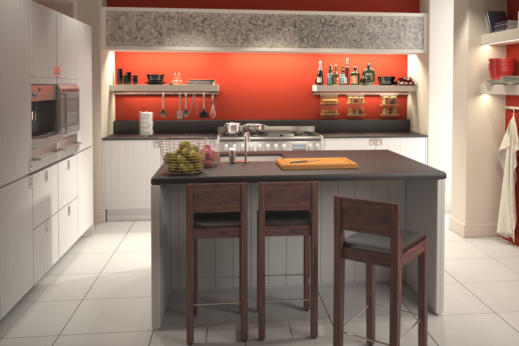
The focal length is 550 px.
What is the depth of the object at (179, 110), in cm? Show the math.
Edge pixels: (178, 93), (178, 119)
True size ≈ 35.0 cm
Size in the image = 119 - 93 = 26 px
Distance from the camera = focal length × true size / size in the image = 550 × 35.0 / 26 = 740.4 cm
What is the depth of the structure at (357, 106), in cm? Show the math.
Edge pixels: (355, 93), (355, 117)
True size ≈ 33.1 cm
Size in the image = 117 - 93 = 24 px
Distance from the camera = focal length × true size / size in the image = 550 × 33.1 / 24 = 758.5 cm
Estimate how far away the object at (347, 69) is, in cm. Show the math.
Edge pixels: (347, 57), (347, 84)
True size ≈ 37.1 cm
Size in the image = 84 - 57 = 27 px
Distance from the camera = focal length × true size / size in the image = 550 × 37.1 / 27 = 755.7 cm
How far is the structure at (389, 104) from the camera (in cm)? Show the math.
Edge pixels: (389, 93), (389, 116)
True size ≈ 33.0 cm
Size in the image = 116 - 93 = 23 px
Distance from the camera = focal length × true size / size in the image = 550 × 33.0 / 23 = 789.1 cm
